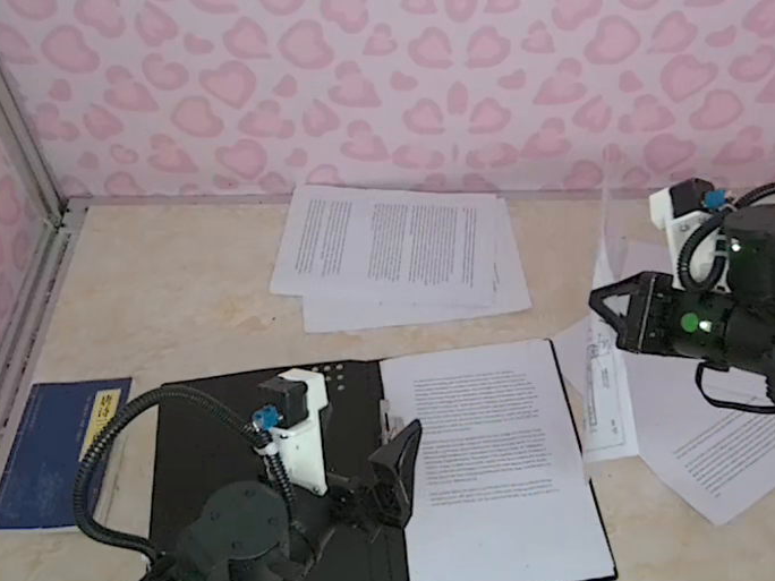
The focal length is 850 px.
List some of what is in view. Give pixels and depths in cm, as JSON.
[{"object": "top back text sheet", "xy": [333, 244], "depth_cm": 118.0}]
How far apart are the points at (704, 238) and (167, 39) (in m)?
0.725
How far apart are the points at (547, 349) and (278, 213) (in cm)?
44.3
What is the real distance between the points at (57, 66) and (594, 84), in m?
0.702
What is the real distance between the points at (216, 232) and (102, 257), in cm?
16.0
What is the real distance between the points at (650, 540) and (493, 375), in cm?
25.8
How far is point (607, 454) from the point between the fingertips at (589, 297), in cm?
14.1
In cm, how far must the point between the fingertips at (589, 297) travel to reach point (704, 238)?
14.3
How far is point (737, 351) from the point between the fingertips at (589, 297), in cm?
16.9
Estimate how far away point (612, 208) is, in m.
1.226
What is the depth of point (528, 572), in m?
0.874
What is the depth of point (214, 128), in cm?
117.1
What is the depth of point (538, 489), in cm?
94.1
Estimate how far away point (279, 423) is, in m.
0.619
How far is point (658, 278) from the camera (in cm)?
67.1
